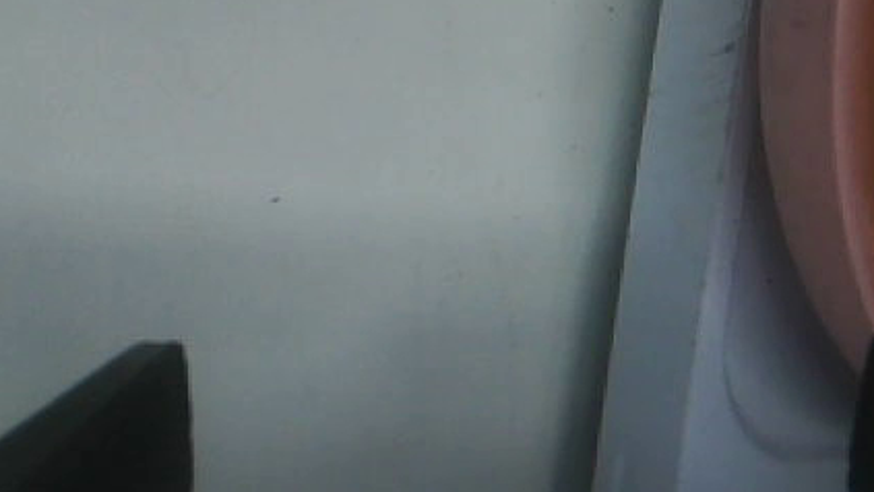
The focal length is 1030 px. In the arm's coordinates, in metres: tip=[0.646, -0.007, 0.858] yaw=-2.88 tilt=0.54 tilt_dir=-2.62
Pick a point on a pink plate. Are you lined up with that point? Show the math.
Pink plate: at (825, 67)
Where the gripper would land: (243, 188)
Error right in the picture ≈ 0.098 m
Error up in the picture ≈ 0.027 m
Picture right, in the arm's axes = (cos(yaw), sin(yaw)) = (cos(-2.88), sin(-2.88)) = (-0.966, -0.259)
Picture up, in the arm's axes = (-sin(yaw), cos(yaw)) = (0.259, -0.966)
Move = error right · picture right + error up · picture up = 0.098 · (-0.966, -0.259) + 0.027 · (0.259, -0.966) = (-0.088, -0.051) m
Target = tip + move = (0.646, -0.007) + (-0.088, -0.051) = (0.558, -0.058) m
Length of the move = √((-0.088)² + (-0.051)²) = 0.102 m
Lined up (within 0.02 m)? 0.102 ≥ 0.02, so no
